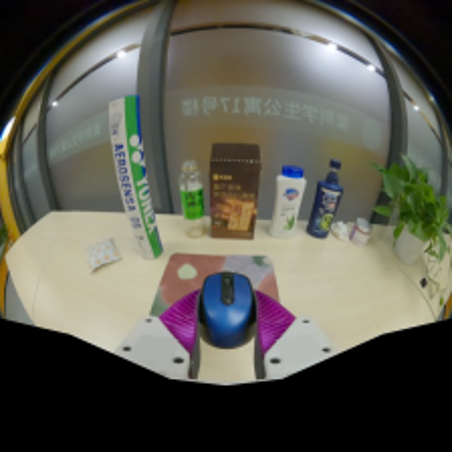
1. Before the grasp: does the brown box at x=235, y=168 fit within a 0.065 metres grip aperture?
No
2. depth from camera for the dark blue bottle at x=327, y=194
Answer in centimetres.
41.2
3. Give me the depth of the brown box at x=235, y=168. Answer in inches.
15.0
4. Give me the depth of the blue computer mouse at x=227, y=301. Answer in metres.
0.116
